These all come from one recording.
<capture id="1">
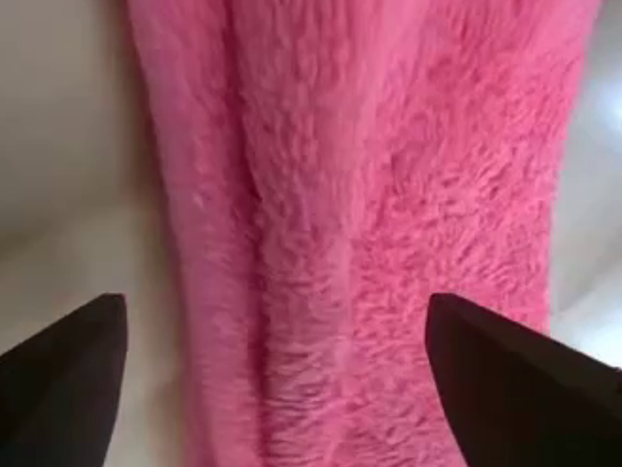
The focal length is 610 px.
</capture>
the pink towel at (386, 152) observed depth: 12.7 centimetres.
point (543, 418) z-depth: 8.2 centimetres.
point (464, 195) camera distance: 14.7 centimetres.
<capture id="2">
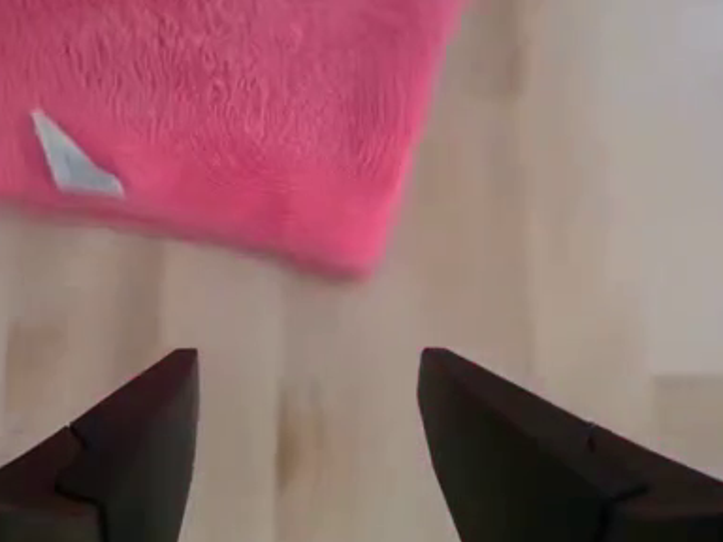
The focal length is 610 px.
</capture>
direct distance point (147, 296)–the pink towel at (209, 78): 8.1 centimetres.
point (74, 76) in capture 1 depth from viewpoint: 9.6 centimetres.
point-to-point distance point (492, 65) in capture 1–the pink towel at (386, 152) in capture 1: 3.2 centimetres.
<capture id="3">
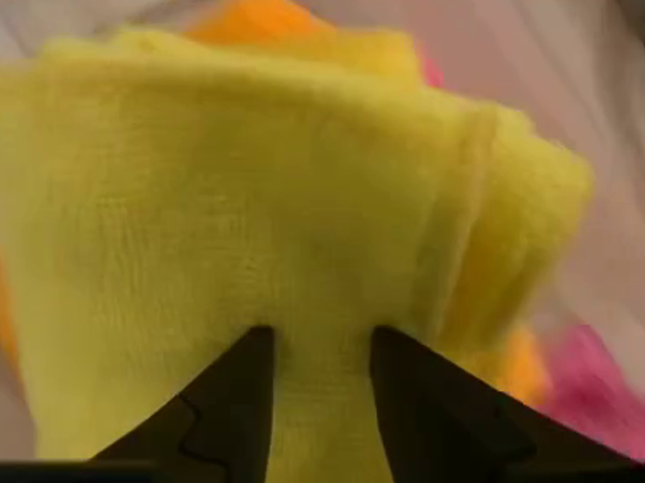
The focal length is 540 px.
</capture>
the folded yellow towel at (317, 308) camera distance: 10.7 centimetres.
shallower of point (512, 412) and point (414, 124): Point (512, 412).
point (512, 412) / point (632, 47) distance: 20.8 centimetres.
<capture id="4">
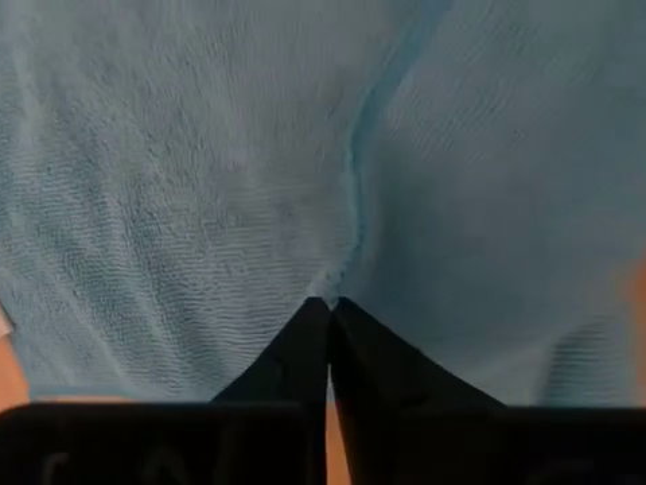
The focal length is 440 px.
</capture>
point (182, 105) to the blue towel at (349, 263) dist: 6.4 centimetres.
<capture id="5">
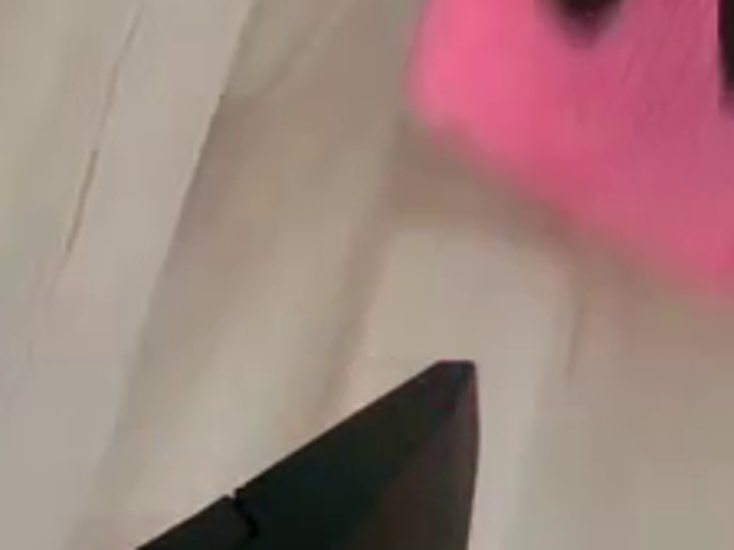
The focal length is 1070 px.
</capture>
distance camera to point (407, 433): 8.8 centimetres.
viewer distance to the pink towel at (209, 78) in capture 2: 21.3 centimetres.
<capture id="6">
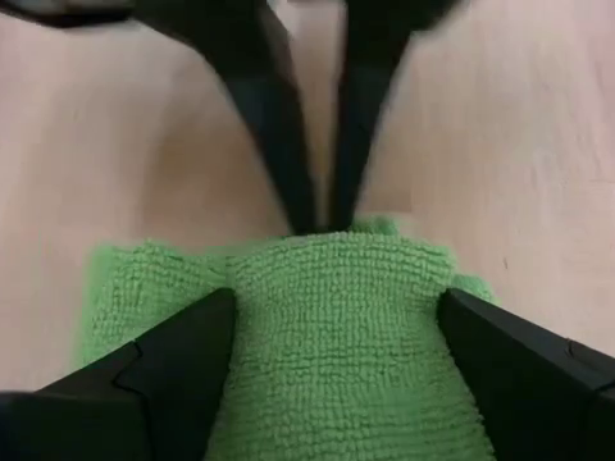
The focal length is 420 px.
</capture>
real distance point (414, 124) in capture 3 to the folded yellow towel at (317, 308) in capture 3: 4.0 centimetres.
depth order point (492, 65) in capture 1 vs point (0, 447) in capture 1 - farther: Point (492, 65) in capture 1.
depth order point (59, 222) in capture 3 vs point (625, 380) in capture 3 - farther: Point (625, 380) in capture 3.
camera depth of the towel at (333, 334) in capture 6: 10.1 centimetres.
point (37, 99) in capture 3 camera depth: 10.3 centimetres.
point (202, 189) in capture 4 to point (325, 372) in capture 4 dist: 7.6 centimetres.
